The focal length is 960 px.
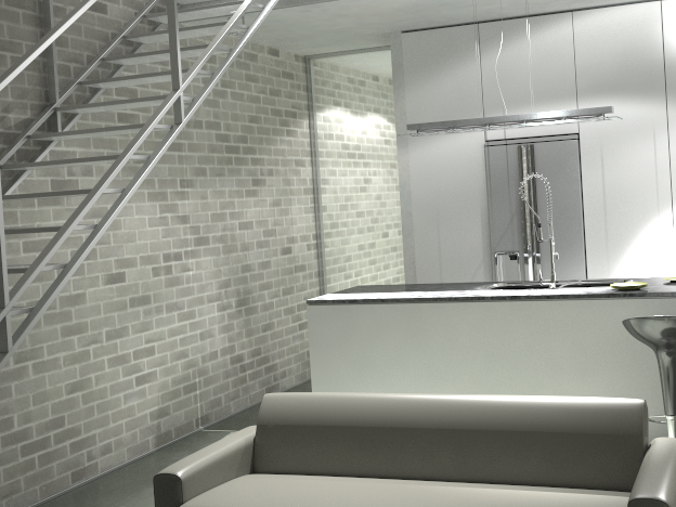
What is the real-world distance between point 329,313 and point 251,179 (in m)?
2.09

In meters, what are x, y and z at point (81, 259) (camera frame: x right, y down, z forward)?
(-1.20, 0.03, 4.60)

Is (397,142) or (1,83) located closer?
(1,83)

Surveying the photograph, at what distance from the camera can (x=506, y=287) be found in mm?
6585

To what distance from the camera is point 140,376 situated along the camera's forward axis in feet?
21.4

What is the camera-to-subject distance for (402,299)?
608 centimetres

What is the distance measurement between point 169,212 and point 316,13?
1805mm

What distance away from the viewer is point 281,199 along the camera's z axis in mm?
8472

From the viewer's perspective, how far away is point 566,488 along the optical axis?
13.0 feet

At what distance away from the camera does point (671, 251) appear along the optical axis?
7.19 m

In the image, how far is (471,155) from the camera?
7766 mm

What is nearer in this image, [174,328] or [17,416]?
[17,416]

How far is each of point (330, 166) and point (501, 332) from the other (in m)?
3.58

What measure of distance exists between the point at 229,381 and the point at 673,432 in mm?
3644

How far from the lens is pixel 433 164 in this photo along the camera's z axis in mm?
7903

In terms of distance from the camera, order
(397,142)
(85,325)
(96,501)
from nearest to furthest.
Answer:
(96,501)
(85,325)
(397,142)

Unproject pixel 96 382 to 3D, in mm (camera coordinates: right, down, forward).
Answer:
(-1498, 804, 6120)

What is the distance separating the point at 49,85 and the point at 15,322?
55.3 inches

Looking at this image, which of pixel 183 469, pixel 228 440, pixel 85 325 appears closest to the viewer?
pixel 183 469

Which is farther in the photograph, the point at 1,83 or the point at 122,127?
the point at 122,127

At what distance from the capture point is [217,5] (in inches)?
249

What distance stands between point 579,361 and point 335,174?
3883 mm

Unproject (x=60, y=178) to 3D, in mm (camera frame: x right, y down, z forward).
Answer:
(-1664, -454, 5860)
